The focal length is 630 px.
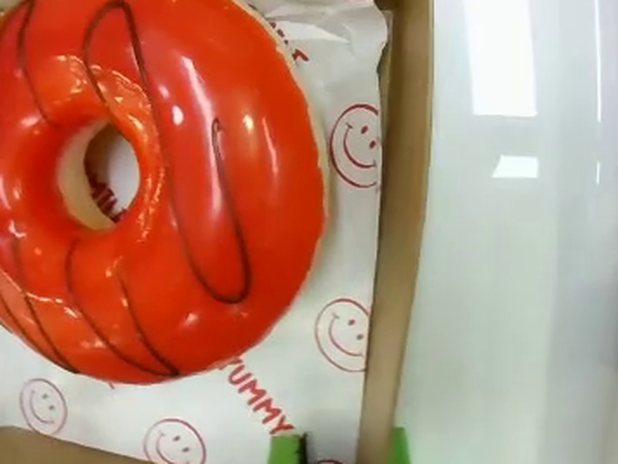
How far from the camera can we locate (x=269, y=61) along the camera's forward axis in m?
0.111

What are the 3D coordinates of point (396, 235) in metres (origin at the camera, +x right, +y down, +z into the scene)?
(0.018, 0.001, 0.127)

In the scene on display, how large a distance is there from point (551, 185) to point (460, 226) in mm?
23

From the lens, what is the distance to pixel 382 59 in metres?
0.133

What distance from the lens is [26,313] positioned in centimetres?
12.7

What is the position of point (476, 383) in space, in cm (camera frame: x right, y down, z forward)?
(4.0, 3.5, 14.3)

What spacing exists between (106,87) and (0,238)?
0.041 meters

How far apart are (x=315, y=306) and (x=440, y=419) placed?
0.042m

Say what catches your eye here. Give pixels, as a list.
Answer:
- red donut (134,192)

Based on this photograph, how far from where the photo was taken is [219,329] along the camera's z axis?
12.0 centimetres

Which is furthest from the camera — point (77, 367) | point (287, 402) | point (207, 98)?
point (287, 402)

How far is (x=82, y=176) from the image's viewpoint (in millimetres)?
135

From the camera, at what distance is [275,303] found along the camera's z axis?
4.73 inches

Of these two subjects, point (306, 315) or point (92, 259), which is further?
point (306, 315)

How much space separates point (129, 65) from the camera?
0.363 ft

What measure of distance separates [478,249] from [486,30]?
0.049 m

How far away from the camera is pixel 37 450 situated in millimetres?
168

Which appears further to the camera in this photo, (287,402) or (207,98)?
(287,402)
